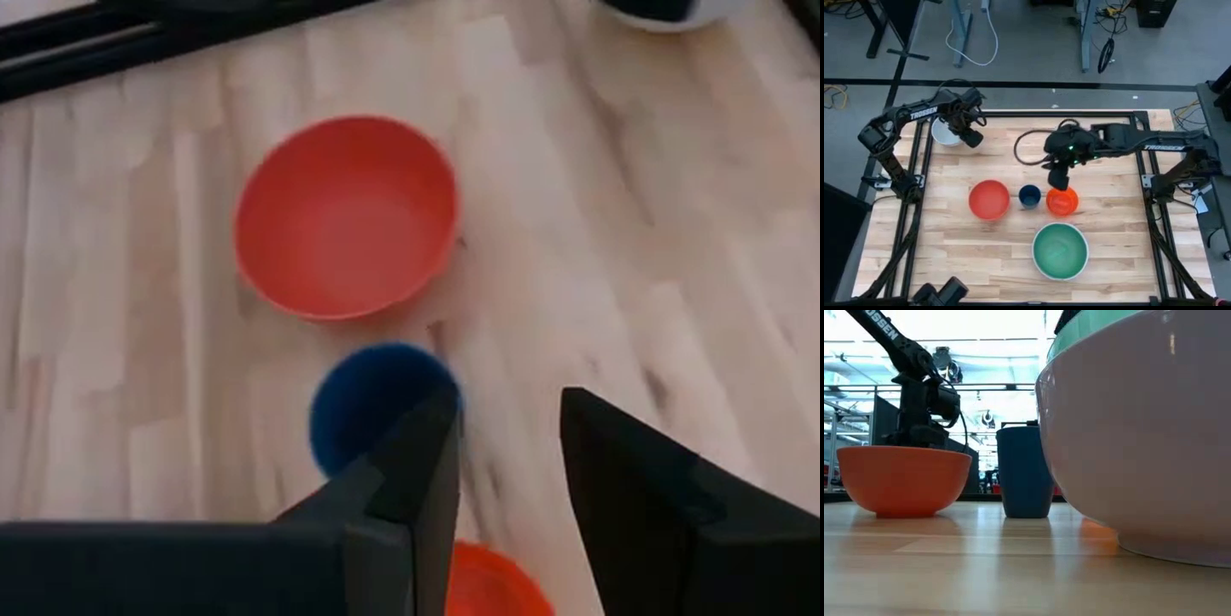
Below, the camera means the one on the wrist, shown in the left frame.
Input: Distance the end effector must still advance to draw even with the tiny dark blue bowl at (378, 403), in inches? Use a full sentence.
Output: Depth-wise, along the approach, the tiny dark blue bowl at (378, 403) lies in front of the fingers by 7.3 inches.
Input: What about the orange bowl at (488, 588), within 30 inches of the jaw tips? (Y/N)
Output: Y
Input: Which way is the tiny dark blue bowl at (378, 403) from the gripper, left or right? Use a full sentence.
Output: To reach the tiny dark blue bowl at (378, 403), the hand has to go left.
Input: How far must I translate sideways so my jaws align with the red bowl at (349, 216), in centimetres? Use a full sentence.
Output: The side-to-side move that centers the gripper on the red bowl at (349, 216) is 9.2 centimetres left.
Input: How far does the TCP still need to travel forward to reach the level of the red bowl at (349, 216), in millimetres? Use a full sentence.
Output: For the fingertips to be even with the red bowl at (349, 216), the arm must advance 320 millimetres.
